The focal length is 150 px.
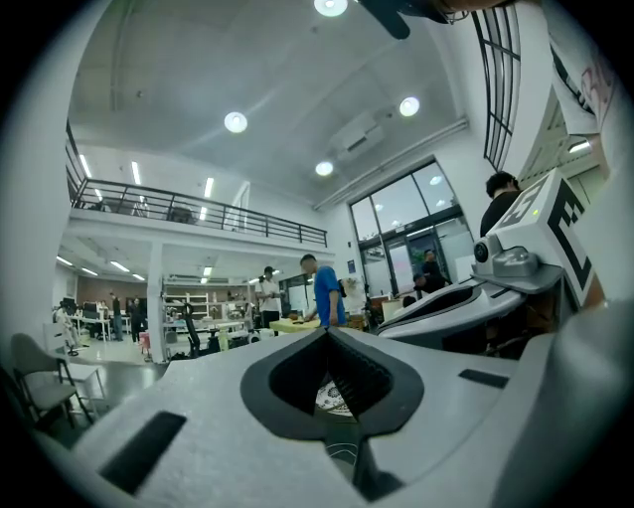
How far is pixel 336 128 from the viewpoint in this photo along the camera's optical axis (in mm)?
3466

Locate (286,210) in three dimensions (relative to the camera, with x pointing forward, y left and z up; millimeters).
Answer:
(5419, 1128, 1624)

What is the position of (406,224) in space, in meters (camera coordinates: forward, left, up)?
(4.354, -2.889, 0.965)

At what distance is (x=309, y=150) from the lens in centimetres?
406.4

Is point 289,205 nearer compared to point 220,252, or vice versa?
point 220,252

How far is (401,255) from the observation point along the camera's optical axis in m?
4.428

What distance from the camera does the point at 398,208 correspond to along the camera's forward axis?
180.67 inches

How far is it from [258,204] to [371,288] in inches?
187.85

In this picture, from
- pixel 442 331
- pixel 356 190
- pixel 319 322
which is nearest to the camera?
pixel 442 331

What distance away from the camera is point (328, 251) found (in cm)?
574.4

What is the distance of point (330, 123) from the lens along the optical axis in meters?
3.318

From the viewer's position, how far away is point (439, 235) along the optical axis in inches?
144.26

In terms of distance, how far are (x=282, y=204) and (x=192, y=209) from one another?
3000mm

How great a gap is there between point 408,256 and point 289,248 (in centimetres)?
372.2

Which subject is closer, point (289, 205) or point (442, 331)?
point (442, 331)

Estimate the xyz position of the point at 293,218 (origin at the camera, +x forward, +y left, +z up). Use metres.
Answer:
(5.525, 0.876, 1.342)

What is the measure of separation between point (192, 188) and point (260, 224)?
3.401 m

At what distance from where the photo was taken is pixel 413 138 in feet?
11.756

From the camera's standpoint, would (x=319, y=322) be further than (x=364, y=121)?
No

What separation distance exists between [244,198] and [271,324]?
4161mm

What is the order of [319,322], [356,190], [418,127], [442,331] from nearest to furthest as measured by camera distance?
[442,331] → [319,322] → [418,127] → [356,190]

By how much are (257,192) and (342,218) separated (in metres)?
3.327

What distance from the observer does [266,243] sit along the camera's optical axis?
3.985 metres
